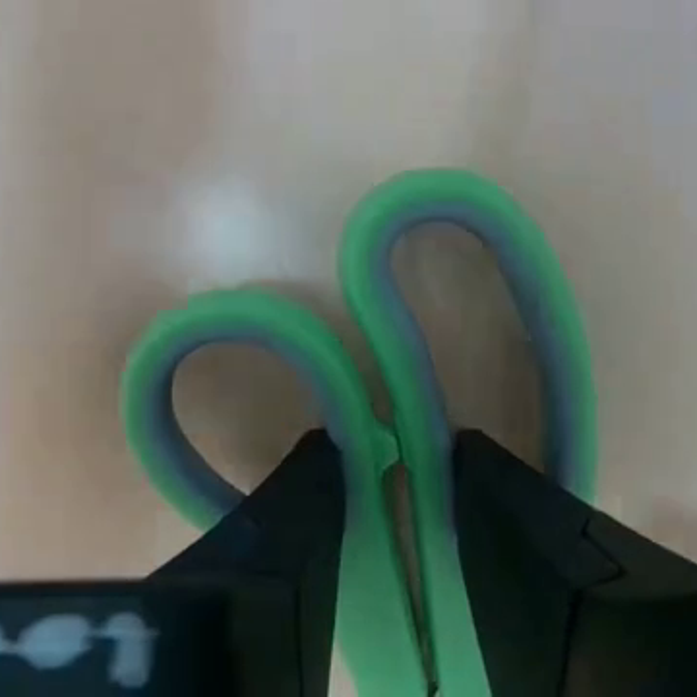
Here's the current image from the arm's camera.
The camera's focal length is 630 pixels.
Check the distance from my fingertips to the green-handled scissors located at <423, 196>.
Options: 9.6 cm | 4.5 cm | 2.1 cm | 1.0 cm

4.5 cm

